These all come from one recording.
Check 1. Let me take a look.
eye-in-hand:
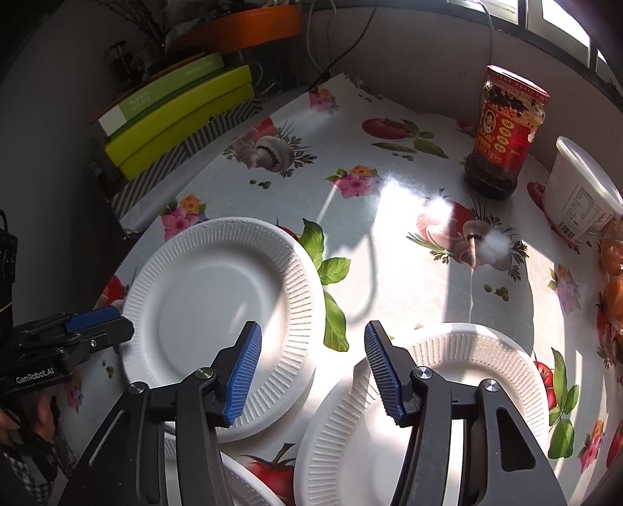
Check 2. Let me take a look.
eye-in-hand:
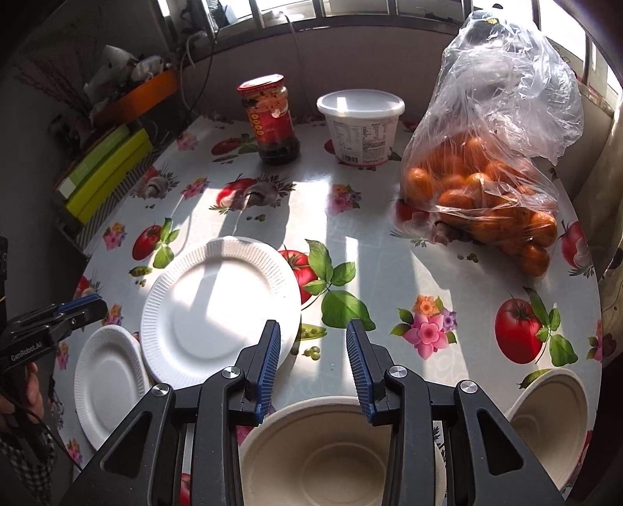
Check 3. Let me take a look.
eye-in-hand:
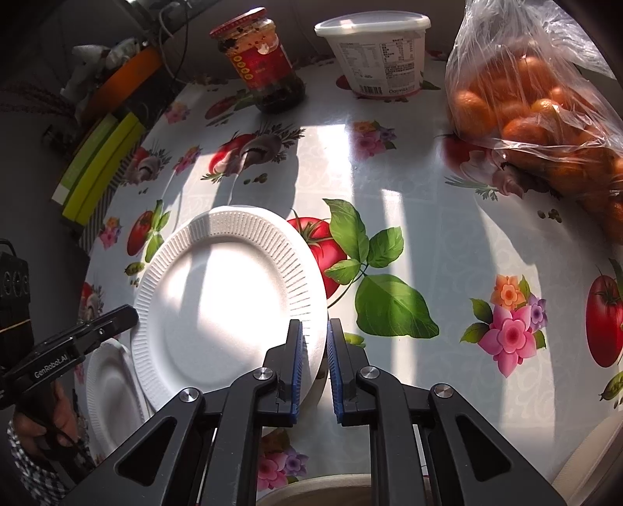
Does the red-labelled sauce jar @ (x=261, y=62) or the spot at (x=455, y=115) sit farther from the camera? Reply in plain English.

It would be the red-labelled sauce jar @ (x=261, y=62).

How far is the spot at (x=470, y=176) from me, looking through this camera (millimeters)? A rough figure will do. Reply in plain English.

Roughly 137 millimeters.

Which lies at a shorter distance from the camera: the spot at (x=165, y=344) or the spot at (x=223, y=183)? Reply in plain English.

The spot at (x=165, y=344) is nearer the lens.

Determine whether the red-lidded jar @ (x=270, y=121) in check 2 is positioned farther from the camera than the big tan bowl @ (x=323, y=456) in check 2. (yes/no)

yes

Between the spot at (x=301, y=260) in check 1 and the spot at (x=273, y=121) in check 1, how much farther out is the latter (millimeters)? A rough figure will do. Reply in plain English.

The spot at (x=273, y=121) in check 1 is farther by 93 millimeters.

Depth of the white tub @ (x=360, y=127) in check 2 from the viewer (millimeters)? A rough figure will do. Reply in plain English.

The camera is 252 millimeters from the white tub @ (x=360, y=127) in check 2.

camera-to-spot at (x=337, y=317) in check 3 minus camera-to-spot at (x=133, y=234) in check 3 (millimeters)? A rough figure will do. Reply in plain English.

Approximately -132 millimeters.

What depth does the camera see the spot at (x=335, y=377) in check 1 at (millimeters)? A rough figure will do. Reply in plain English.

136 millimeters from the camera.

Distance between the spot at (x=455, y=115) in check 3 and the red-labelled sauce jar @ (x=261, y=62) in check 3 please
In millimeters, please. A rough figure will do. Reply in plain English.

Straight line: 196 millimeters.

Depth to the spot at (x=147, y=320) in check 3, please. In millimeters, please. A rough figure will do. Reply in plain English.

I'd estimate 170 millimeters.

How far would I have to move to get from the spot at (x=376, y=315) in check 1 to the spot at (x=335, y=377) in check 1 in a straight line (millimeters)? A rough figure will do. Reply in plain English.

About 49 millimeters apart.

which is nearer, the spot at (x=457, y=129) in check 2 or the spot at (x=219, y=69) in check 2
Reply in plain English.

The spot at (x=457, y=129) in check 2 is closest.

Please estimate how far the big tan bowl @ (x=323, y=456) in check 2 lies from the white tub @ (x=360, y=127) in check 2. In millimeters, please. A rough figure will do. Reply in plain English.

Looks like 336 millimeters.

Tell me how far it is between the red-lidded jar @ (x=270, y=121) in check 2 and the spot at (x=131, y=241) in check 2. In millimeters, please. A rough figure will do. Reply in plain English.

The distance is about 298 millimeters.

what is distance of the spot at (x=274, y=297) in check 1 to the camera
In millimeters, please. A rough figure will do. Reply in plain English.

It's roughly 165 millimeters from the lens.

